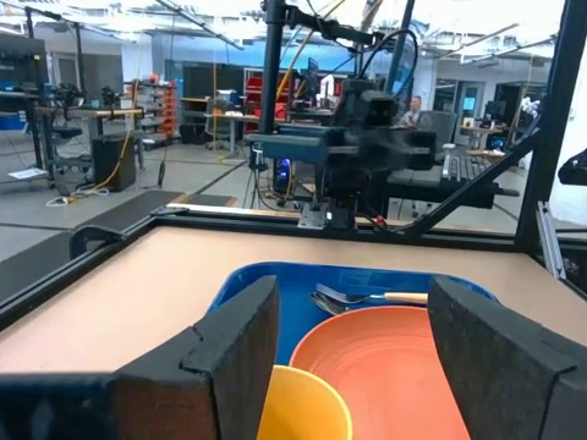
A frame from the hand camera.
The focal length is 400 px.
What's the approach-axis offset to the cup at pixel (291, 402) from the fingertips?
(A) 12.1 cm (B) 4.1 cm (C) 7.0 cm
A
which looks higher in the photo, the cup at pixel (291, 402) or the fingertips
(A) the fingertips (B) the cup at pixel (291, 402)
A
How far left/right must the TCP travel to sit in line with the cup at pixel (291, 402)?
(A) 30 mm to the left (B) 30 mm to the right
A
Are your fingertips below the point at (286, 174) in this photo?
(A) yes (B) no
A
